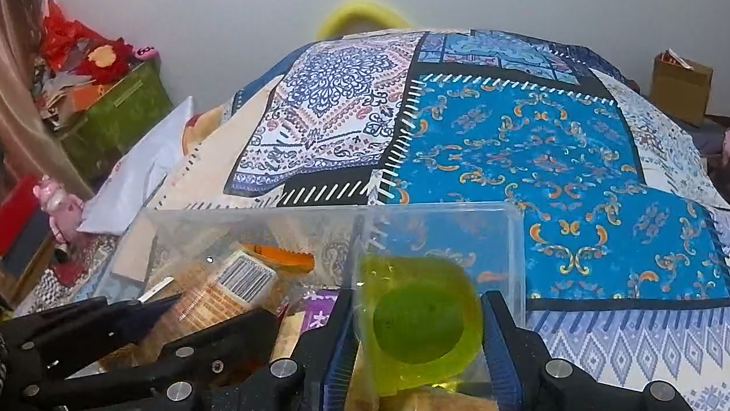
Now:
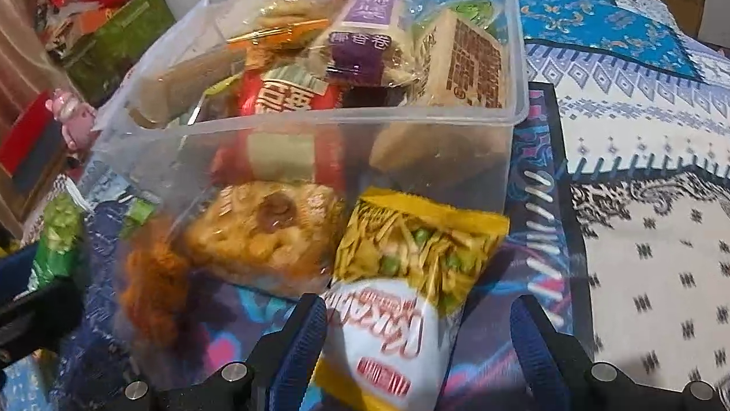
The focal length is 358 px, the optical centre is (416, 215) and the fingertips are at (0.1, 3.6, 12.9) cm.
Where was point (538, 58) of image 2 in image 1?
[546, 335]
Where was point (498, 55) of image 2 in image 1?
out of view
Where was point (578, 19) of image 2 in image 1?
[601, 243]
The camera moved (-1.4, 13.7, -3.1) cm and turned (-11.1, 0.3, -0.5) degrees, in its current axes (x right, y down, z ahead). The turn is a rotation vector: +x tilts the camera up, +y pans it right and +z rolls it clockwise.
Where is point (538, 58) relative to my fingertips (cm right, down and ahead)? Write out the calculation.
Same point in image 1: (546, 335)
Lens distortion: too large to triangulate
Estimated depth ≈ 21.6 cm
Right of the camera ≈ 8.3 cm
Down from the camera ≈ -10.7 cm
From the fingertips = (right, down, depth) - fingertips = (8.3, -10.7, 21.6) - (0.1, 3.6, 12.9) = (8.2, -14.3, 8.7) cm
If I closed now, would that point be between the fingertips? no
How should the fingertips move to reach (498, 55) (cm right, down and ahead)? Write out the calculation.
Same point in image 1: out of view, so can't triangulate
Estimated depth ≈ 15.7 cm
Right of the camera ≈ 4.0 cm
Down from the camera ≈ -7.7 cm
From the fingertips = (right, down, depth) - fingertips = (4.0, -7.7, 15.7) - (0.1, 3.6, 12.9) = (3.9, -11.3, 2.8) cm
If I closed now, would that point be between the fingertips? no
